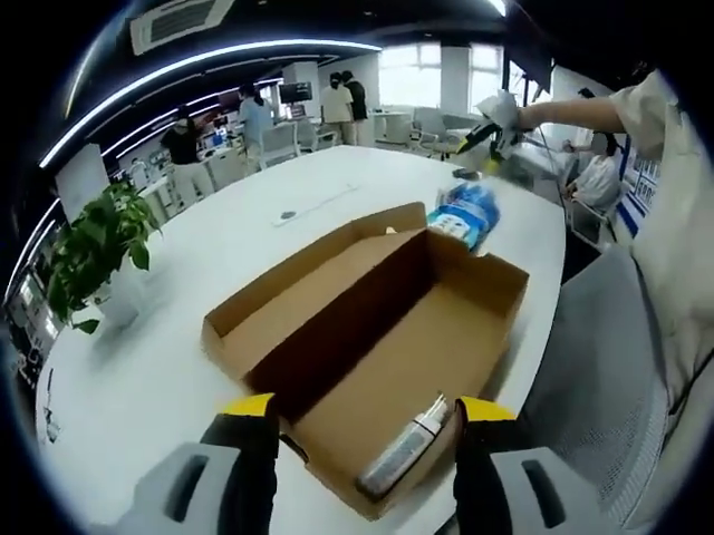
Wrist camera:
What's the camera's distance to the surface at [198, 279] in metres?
Around 0.403 m

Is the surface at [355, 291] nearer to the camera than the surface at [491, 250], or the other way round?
The surface at [355, 291]

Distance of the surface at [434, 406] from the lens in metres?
Around 0.208 m

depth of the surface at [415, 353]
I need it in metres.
Around 0.272 m

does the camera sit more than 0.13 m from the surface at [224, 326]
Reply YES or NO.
YES

